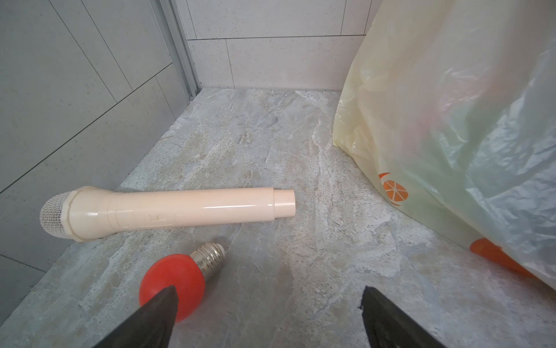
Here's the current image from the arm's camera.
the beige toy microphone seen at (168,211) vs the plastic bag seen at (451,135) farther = The beige toy microphone
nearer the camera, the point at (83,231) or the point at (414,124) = The point at (414,124)
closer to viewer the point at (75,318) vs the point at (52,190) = The point at (75,318)
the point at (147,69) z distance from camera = 29.2 centimetres
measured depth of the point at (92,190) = 18.4 centimetres
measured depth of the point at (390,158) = 17.8 centimetres
